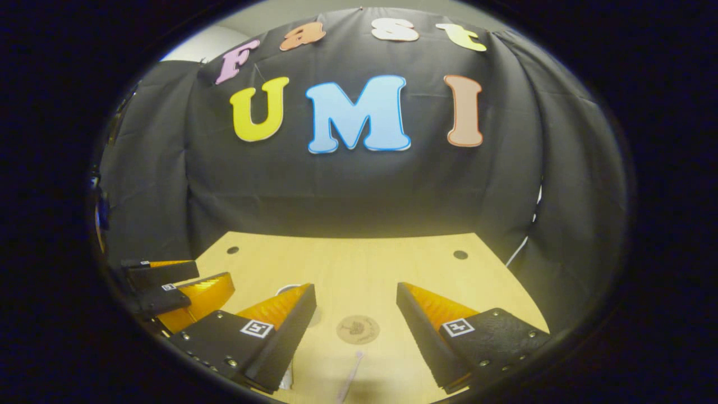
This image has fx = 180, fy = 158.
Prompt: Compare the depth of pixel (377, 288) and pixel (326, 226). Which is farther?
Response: pixel (326, 226)

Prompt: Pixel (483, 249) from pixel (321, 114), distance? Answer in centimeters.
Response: 69.4

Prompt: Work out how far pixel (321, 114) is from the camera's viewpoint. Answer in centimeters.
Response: 47.1

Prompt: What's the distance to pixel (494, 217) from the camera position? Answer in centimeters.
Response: 58.1

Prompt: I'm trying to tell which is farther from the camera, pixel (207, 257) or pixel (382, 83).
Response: pixel (207, 257)

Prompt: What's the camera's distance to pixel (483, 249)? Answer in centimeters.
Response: 47.5

